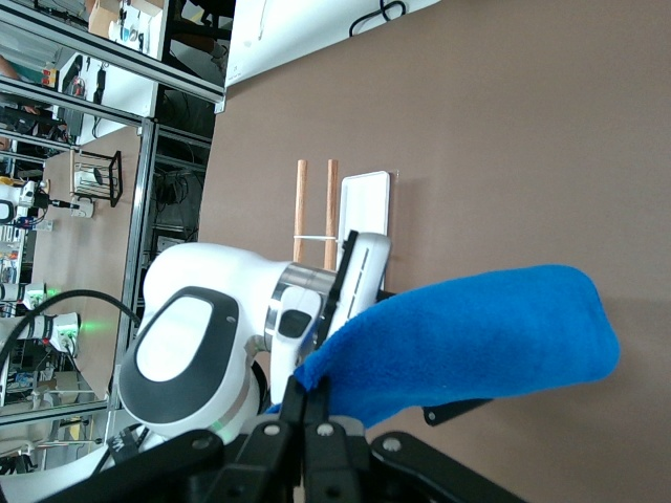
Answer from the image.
Q: Before I do anything, I need to know how wide the bright blue towel is. Use centimeters. Format: JSON
A: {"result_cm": 5.5}
Q: Give me the depth of the bright blue towel. Use centimeters. Format: JSON
A: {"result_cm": 19.4}
